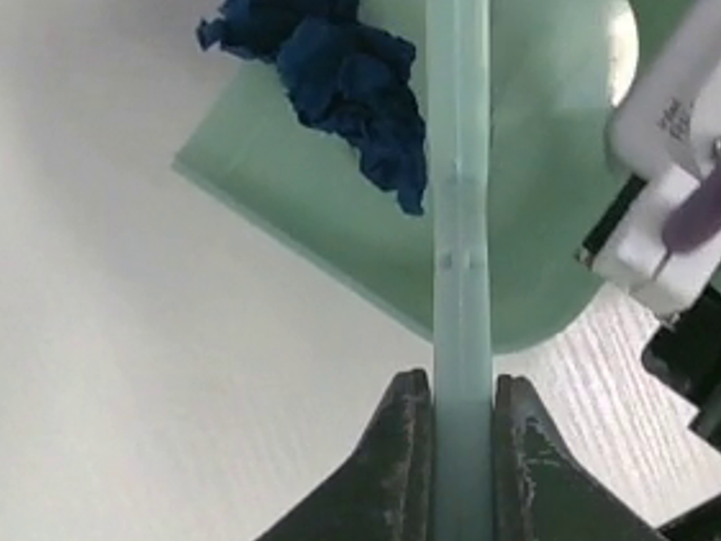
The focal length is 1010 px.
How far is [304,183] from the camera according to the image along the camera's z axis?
324mm

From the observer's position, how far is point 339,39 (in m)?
0.286

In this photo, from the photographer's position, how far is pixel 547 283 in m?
0.313

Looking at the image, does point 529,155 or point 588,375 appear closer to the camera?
point 529,155

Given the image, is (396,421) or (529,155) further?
(529,155)

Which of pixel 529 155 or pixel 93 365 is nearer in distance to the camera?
pixel 529 155

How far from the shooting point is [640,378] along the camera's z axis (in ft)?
1.264

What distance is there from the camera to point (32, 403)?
350 millimetres

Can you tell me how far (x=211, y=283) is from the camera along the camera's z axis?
35.6 cm

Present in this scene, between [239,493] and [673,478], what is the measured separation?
171mm

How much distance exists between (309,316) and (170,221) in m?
0.058

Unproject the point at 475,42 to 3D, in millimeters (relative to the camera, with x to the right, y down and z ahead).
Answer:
(18, -35, 154)

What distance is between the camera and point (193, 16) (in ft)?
1.133

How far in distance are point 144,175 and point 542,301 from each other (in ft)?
0.461

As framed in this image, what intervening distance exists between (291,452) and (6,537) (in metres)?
0.098

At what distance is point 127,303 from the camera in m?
0.351

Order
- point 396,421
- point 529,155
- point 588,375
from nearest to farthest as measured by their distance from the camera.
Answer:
1. point 396,421
2. point 529,155
3. point 588,375

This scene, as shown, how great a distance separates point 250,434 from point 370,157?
0.121 m

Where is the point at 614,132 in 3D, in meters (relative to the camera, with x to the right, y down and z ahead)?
(0.045, -0.024, 0.173)

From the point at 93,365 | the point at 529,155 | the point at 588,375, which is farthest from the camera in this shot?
the point at 588,375

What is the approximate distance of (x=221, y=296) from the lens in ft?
1.169

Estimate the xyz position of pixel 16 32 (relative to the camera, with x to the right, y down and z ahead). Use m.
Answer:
(-0.109, -0.077, 0.337)

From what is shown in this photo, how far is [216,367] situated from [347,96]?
0.119 meters
